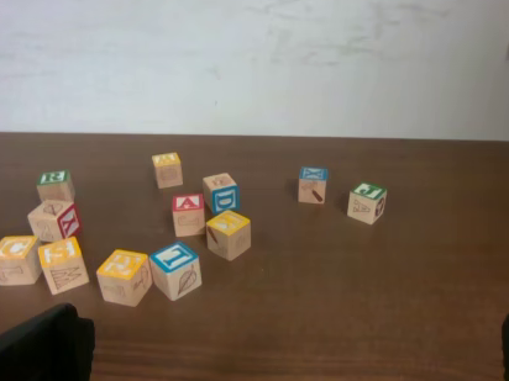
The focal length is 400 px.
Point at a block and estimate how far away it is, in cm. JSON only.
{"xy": [124, 271], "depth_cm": 31.4}
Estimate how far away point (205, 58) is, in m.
0.581
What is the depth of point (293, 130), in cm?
63.8
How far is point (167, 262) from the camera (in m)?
0.325
